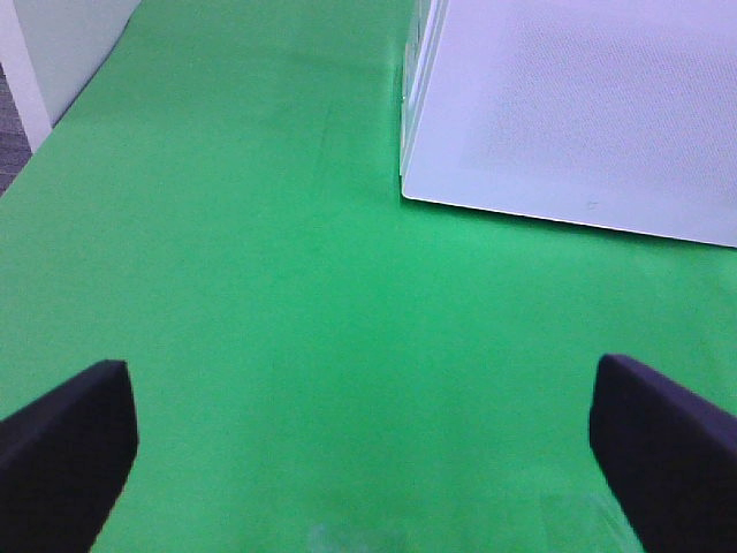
**Question:** Can you tell if the point at (478, 134) is more than 0.75 metres away from the camera? Write 1 for yes and 0 for no.
**Answer:** 0

**Question:** What's the camera depth reading for the green worktop at pixel (288, 288)?
**Answer:** 0.457 metres

**Question:** Which is farther out, the point at (632, 44) or the point at (69, 98)?
**Answer:** the point at (69, 98)

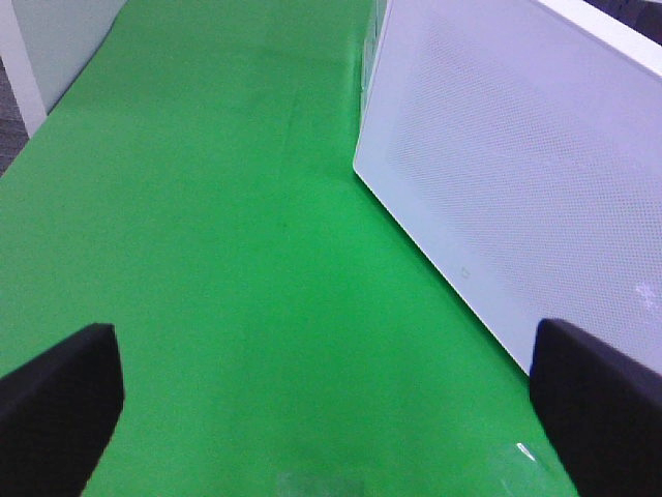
**Question:** Can you tell if the point at (115, 126) is more than 1 metre away from the camera? Write 1 for yes and 0 for no.
**Answer:** 0

**Question:** What's the camera depth reading for the white panel at pixel (52, 42)?
**Answer:** 0.560 metres

**Question:** Which is farther out, the point at (536, 154) or the point at (106, 386)?
**Answer:** the point at (536, 154)

